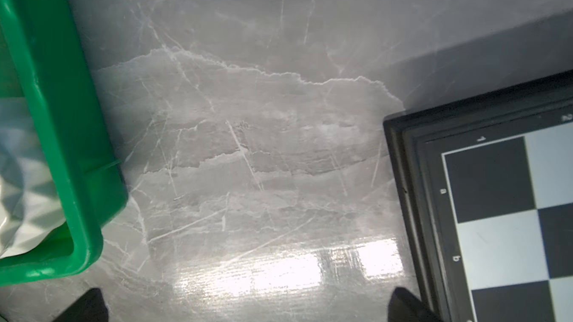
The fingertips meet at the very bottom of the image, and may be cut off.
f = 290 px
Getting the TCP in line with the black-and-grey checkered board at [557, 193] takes 0.15 m right and 0.01 m up.
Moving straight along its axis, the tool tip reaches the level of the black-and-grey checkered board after 0.05 m.
